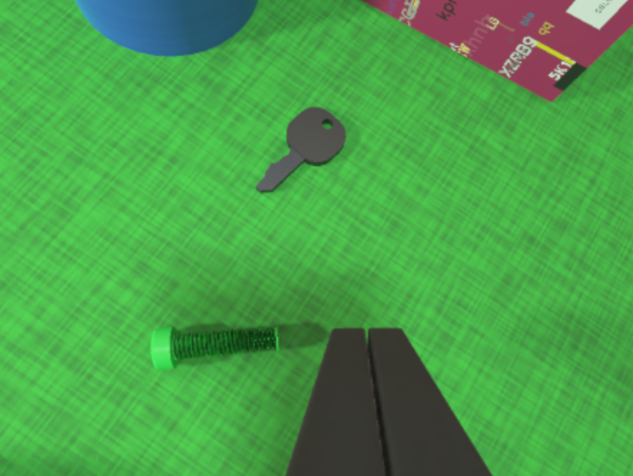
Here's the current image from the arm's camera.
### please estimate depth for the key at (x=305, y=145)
0.156m

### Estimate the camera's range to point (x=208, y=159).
0.155m

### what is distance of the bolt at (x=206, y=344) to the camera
0.128m

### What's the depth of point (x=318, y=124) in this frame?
0.158m

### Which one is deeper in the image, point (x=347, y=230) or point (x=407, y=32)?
point (x=407, y=32)

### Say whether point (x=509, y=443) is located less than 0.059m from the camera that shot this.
no

